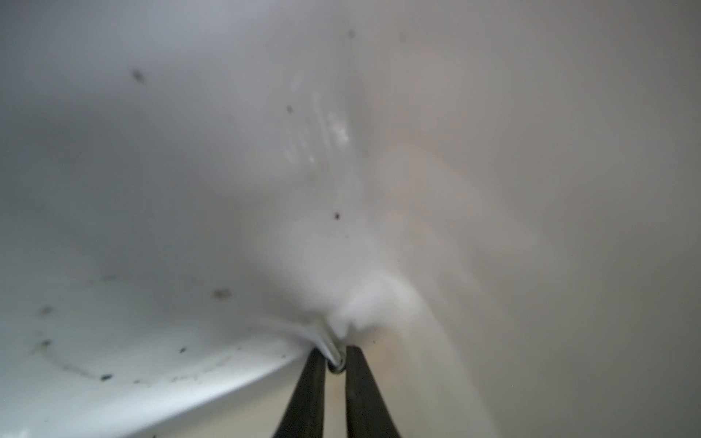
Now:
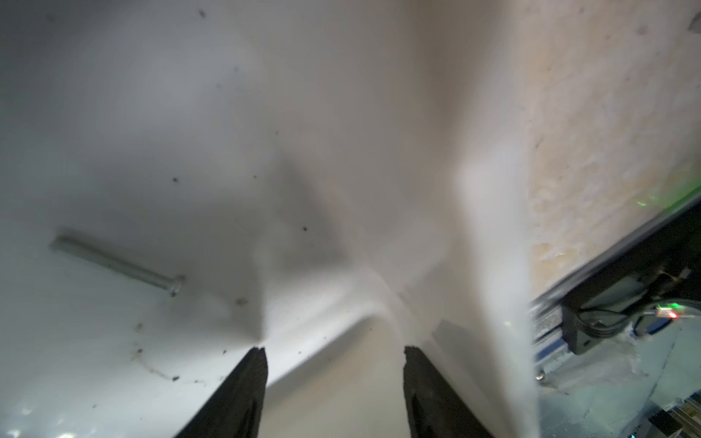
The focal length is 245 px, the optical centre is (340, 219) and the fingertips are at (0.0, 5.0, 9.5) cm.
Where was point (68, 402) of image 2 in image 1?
out of view
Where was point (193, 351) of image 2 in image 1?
[137, 350]
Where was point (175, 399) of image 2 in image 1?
[104, 402]
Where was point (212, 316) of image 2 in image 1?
[179, 312]
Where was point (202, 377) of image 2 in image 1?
[146, 377]
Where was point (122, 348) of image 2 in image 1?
[24, 337]
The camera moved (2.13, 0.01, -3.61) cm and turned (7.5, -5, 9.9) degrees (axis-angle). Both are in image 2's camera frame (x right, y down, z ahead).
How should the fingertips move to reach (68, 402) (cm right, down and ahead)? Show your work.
Same point in image 1: out of view, so can't triangulate
Depth by eye ~ 9.0 cm
Right of the camera ~ -10.1 cm
Down from the camera ~ 6.4 cm
Offset = (right, down, depth) - fingertips = (-10.1, 6.4, 9.0) - (0.0, 5.0, 9.5) = (-10.1, 1.4, -0.5) cm
If I closed now, would that point be between the fingertips? no
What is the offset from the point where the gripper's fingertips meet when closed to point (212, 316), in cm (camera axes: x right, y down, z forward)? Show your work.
Same point in image 1: (179, 312)
Lens distortion: small
Corrected for the turn = (179, 312) rotated by (-7.5, 5, -9.9) degrees = (220, 371)
Shift in y = 371 - 316 = 55 px
Pixels from centre = 371 - 219 = 152 px
Depth = (focal length * move down - pixels from centre * move ahead) / shift = (245 * 0.01 - 152 * (-3.61)) / 55 = (2.45 - (-548.72)) / 55 = 551.17 / 55 = 10.0 cm
Right of the camera ~ -5.2 cm
Down from the camera ~ 3.7 cm
Offset = (right, down, depth) - fingertips = (-5.2, 3.7, 10.0) - (0.0, 5.0, 9.5) = (-5.2, -1.3, 0.5) cm
If I closed now, would that point be between the fingertips? no
